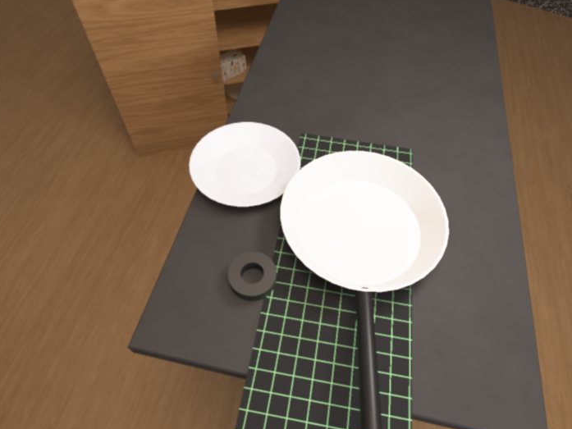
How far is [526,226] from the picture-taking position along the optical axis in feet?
5.554

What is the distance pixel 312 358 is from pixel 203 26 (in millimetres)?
1301

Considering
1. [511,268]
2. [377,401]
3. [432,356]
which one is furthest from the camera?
[511,268]

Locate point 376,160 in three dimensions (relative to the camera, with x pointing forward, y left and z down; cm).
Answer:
(63.8, -14.5, -8.7)

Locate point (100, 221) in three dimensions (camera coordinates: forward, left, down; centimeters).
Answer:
(166.5, 77.1, 3.0)

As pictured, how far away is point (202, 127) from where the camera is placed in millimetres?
1811

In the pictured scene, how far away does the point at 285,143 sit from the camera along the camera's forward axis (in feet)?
2.232

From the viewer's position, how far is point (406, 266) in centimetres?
57.2

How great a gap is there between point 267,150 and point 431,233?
0.990 ft

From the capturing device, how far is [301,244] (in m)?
0.586

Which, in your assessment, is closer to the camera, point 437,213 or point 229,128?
point 437,213

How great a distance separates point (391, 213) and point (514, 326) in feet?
0.741

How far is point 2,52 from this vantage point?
2.273m

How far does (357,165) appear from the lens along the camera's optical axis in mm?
646

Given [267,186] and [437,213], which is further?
[267,186]

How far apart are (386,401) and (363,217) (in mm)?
259

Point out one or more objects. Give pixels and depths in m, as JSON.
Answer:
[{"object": "plate", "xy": [244, 164], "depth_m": 0.673}, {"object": "pan", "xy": [364, 241], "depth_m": 0.594}]

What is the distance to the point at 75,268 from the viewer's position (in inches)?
60.87
